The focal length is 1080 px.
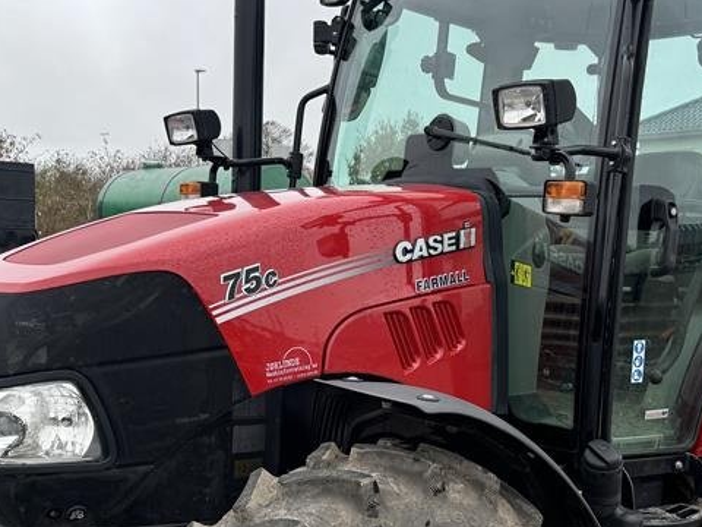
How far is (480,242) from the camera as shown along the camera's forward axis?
2.90 meters

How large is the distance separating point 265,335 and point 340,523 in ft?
1.76

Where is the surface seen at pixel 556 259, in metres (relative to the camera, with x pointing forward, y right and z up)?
(2.96, 0.56, 0.01)

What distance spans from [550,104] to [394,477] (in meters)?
0.90

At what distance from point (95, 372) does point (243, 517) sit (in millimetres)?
469

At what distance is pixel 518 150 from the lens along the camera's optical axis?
2.81m

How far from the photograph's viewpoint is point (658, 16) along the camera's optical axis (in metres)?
3.04

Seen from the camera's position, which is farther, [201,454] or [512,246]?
[512,246]

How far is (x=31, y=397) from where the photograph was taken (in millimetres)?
2326

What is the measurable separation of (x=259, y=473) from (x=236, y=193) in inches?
44.5

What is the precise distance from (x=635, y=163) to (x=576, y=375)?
0.61 metres

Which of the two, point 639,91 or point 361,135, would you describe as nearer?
point 639,91

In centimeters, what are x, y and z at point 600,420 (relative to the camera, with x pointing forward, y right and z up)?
(289, 68, -43)

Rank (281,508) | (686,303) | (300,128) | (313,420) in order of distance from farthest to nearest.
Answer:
(300,128) > (686,303) > (313,420) > (281,508)

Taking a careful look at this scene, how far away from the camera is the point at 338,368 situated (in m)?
2.60

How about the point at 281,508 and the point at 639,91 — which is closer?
the point at 281,508

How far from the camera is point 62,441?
92.3 inches

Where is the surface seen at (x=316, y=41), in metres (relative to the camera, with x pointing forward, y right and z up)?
(3.73, -0.11, 0.74)

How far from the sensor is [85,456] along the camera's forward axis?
7.73 feet

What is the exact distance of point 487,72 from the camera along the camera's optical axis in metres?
3.21

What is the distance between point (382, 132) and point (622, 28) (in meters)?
0.83

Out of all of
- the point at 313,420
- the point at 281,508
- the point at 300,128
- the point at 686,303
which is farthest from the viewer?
the point at 300,128

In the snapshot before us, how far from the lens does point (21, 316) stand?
2.36 meters
